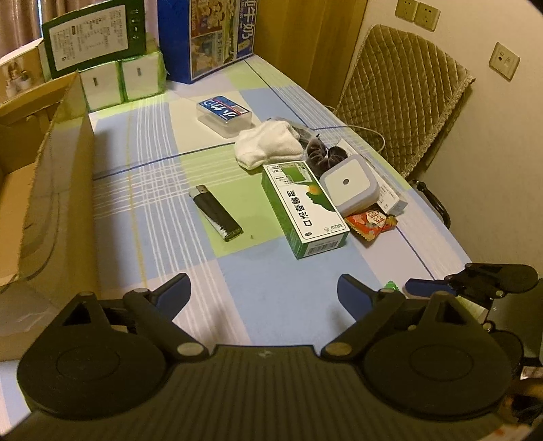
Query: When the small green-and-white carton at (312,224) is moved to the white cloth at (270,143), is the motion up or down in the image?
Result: up
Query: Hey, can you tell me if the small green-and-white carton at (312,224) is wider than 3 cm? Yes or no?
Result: Yes.
